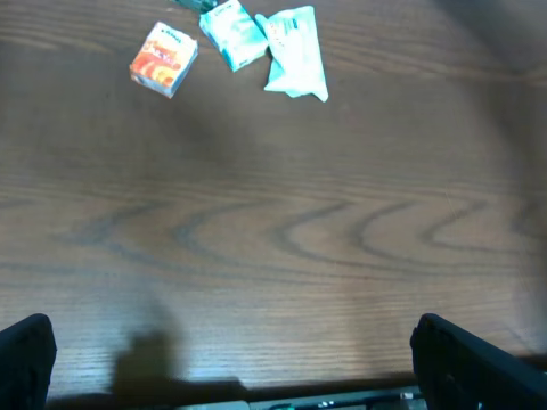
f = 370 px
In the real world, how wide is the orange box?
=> 5.7 cm.
